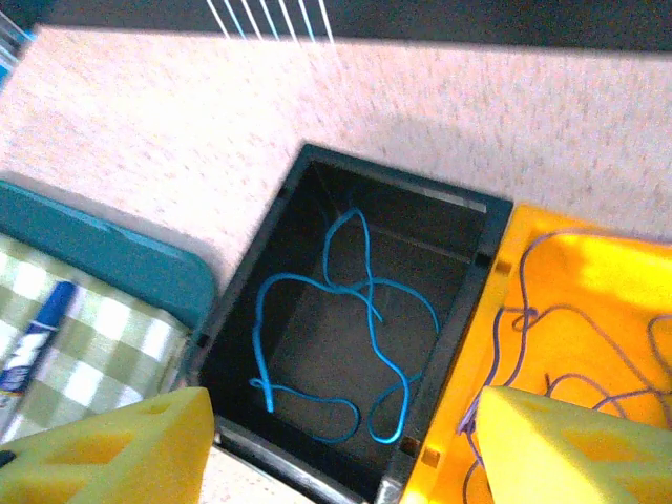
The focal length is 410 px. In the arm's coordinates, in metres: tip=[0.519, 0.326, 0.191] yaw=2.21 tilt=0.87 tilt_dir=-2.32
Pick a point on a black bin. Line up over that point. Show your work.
Black bin: pixel (389, 182)
Going straight down, the gripper lands at: (400, 419)
Error right in the picture ≈ 0.007 m (measured in the arm's xy plane; from this camera angle, the point appears left of the landing spot)
Error up in the picture ≈ 0.115 m
Picture right, in the arm's axes = (cos(yaw), sin(yaw)) = (cos(2.21), sin(2.21)) = (-0.597, 0.803)
Picture up, in the arm's axes = (-sin(yaw), cos(yaw)) = (-0.803, -0.597)
Move = error right · picture right + error up · picture up = 0.007 · (-0.597, 0.803) + 0.115 · (-0.803, -0.597) = (-0.097, -0.063) m
Target = tip + move = (0.519, 0.326) + (-0.097, -0.063) = (0.422, 0.263) m
Distance to move = √((-0.097)² + (-0.063)²) = 0.116 m
Lined up already (within 0.02 m)? 0.116 ≥ 0.02, so no
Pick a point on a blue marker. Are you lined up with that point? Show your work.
Blue marker: pixel (37, 336)
Going straight down, the gripper lands at: (400, 419)
Error right in the picture ≈ -0.261 m
Error up in the picture ≈ 0.057 m
Picture right, in the arm's axes = (cos(yaw), sin(yaw)) = (cos(2.21), sin(2.21)) = (-0.597, 0.803)
Picture up, in the arm's axes = (-sin(yaw), cos(yaw)) = (-0.803, -0.597)
Move = error right · picture right + error up · picture up = -0.261 · (-0.597, 0.803) + 0.057 · (-0.803, -0.597) = (0.110, -0.244) m
Target = tip + move = (0.519, 0.326) + (0.110, -0.244) = (0.629, 0.082) m
Distance to move = √(0.110² + (-0.244)²) = 0.268 m
Lined up (within 0.02 m)? 0.268 ≥ 0.02, so no
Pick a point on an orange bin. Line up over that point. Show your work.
Orange bin: pixel (588, 273)
Going straight down, the gripper lands at: (400, 419)
Error right in the picture ≈ 0.104 m
Error up in the picture ≈ 0.068 m
Picture right, in the arm's axes = (cos(yaw), sin(yaw)) = (cos(2.21), sin(2.21)) = (-0.597, 0.803)
Picture up, in the arm's axes = (-sin(yaw), cos(yaw)) = (-0.803, -0.597)
Move = error right · picture right + error up · picture up = 0.104 · (-0.597, 0.803) + 0.068 · (-0.803, -0.597) = (-0.117, 0.043) m
Target = tip + move = (0.519, 0.326) + (-0.117, 0.043) = (0.402, 0.369) m
Distance to move = √((-0.117)² + 0.043²) = 0.125 m
Lined up already (within 0.02 m)? 0.125 ≥ 0.02, so no
